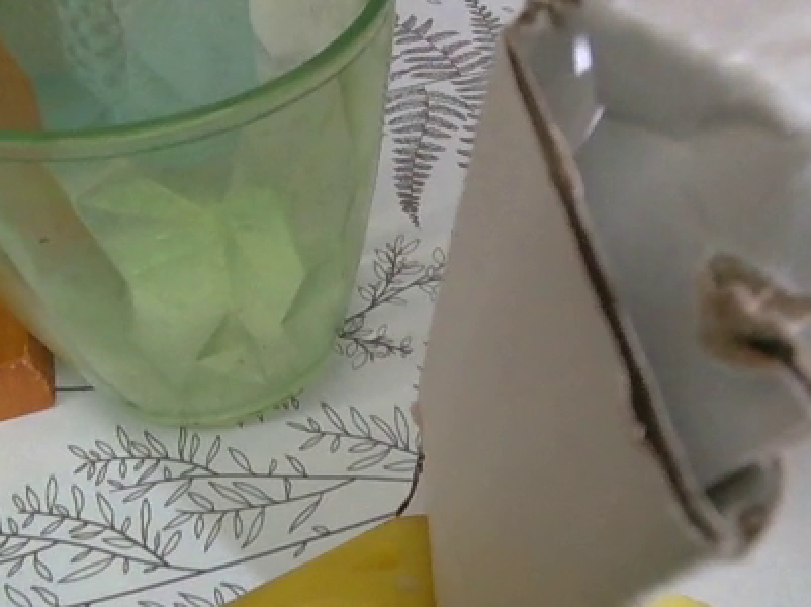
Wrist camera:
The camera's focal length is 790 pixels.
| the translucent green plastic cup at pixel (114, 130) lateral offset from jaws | 4 cm left |
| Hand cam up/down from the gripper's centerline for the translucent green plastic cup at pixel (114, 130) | up |
